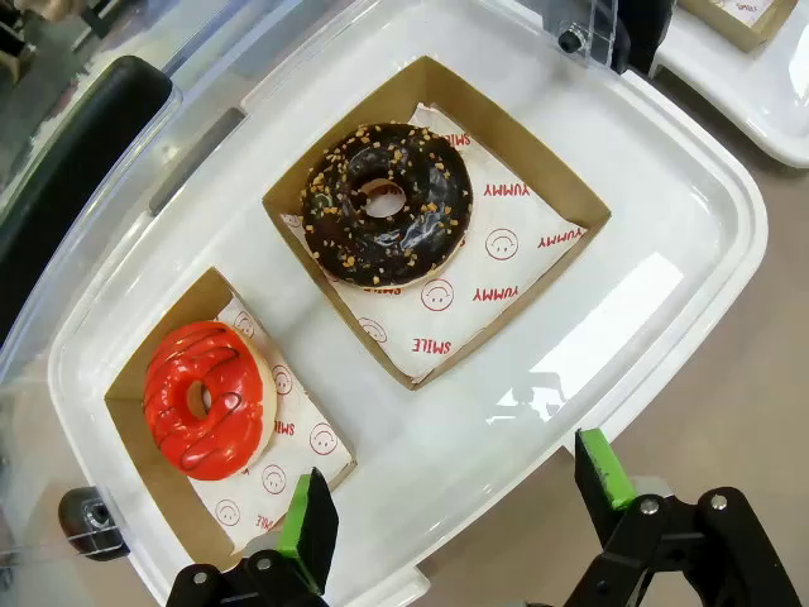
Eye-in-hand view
Input: To make the red-glazed donut @ (206, 353)'s bounding box enclose the chocolate donut @ (369, 252) as well, do you extend it on the right or left side?
Output: right
Input: If the picture loses rows of pixels from its top, does the red-glazed donut @ (206, 353) outlast the chocolate donut @ (369, 252)?
Output: yes
Input: For someone opposite the camera, to bring the chocolate donut @ (369, 252) closer to the red-glazed donut @ (206, 353), should I say move it to your right or left?
Output: right
Input: If y increases upward from the bottom of the image, is the y of the red-glazed donut @ (206, 353) minus the y of the chocolate donut @ (369, 252) positive or negative?
Output: negative
